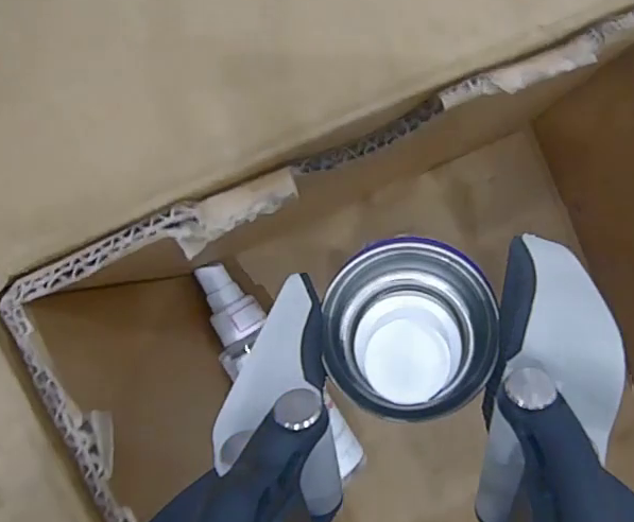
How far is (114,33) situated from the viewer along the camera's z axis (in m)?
0.149

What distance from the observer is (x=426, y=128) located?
0.564 feet

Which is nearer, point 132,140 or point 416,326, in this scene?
point 416,326

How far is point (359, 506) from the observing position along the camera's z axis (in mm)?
312

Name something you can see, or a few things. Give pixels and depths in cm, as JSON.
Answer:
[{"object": "small white pump bottle", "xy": [227, 307], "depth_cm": 28.3}]

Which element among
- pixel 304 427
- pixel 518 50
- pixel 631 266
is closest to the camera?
pixel 304 427

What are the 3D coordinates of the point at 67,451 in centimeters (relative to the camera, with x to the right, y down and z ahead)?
(-7.0, 5.5, 16.5)

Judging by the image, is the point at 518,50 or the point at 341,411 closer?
the point at 518,50

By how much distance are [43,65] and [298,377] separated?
0.112 m

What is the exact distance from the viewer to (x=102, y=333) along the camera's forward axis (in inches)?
7.74

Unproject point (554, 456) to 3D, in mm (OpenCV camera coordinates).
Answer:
(36, 31, 75)

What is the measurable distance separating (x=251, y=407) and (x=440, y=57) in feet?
0.350

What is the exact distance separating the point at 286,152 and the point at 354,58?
0.033 m

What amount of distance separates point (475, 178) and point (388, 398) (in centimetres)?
21.9

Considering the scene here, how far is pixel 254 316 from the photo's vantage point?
286 mm

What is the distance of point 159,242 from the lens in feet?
0.554

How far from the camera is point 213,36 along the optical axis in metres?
0.147

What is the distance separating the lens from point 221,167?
0.503 ft
